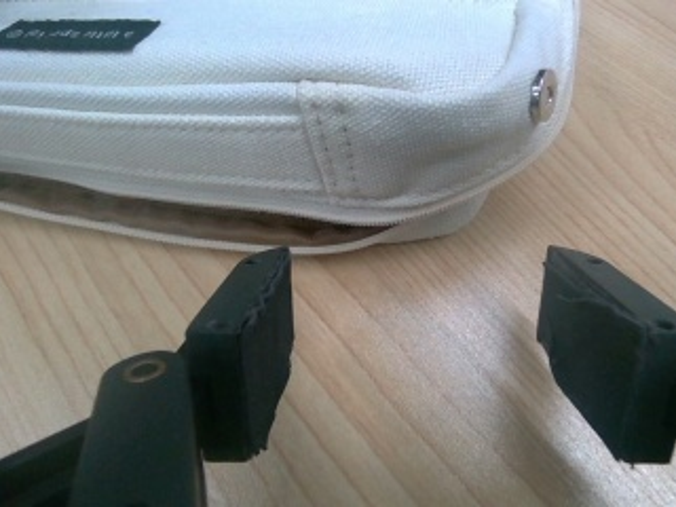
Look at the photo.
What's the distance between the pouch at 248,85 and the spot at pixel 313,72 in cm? 1.3 centimetres
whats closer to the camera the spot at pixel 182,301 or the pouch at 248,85 the pouch at 248,85
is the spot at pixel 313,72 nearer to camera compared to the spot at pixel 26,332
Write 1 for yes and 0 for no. 1
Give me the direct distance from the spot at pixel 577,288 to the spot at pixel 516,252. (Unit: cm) 4.8 centimetres
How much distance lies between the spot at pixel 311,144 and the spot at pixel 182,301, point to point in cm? 6.8 centimetres
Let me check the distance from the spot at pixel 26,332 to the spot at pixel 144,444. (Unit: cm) 10.9 centimetres
